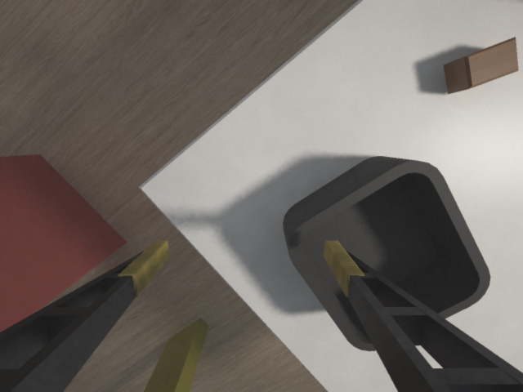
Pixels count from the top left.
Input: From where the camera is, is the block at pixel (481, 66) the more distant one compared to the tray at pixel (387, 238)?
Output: no
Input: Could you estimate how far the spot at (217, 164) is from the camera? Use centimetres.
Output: 15.1 cm.
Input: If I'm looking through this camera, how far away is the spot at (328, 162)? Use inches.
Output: Roughly 5.9 in from the viewpoint.
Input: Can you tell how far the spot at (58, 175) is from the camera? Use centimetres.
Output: I'd say 99.5 cm.
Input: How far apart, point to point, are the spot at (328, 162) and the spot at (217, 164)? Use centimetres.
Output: I'd say 7.5 cm.
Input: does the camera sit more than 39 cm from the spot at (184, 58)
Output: yes
